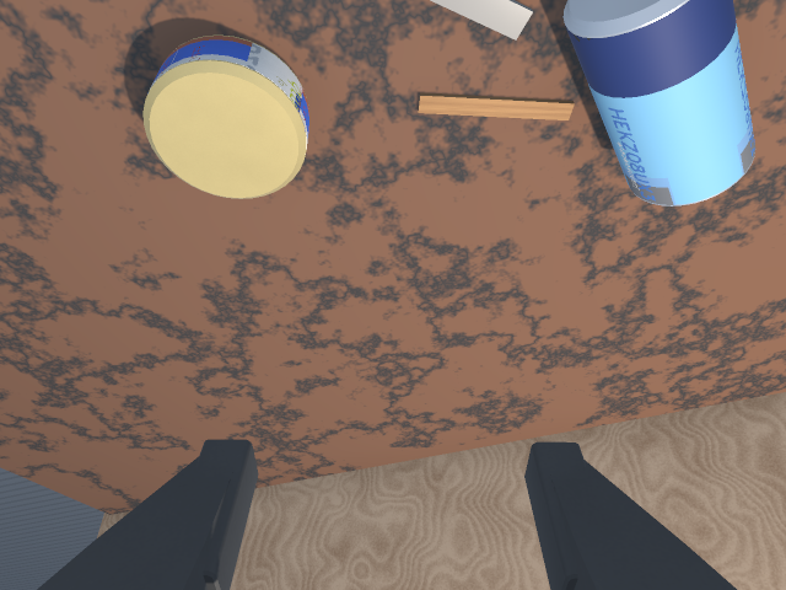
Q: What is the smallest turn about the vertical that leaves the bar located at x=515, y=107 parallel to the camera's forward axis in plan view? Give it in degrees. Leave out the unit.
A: 84
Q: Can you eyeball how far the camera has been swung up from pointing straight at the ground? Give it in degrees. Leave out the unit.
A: 50
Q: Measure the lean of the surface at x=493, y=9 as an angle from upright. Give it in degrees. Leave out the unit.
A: 90
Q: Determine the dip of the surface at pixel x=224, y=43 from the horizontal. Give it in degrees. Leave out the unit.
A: 90
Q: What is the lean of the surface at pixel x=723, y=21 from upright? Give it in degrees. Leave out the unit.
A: 46
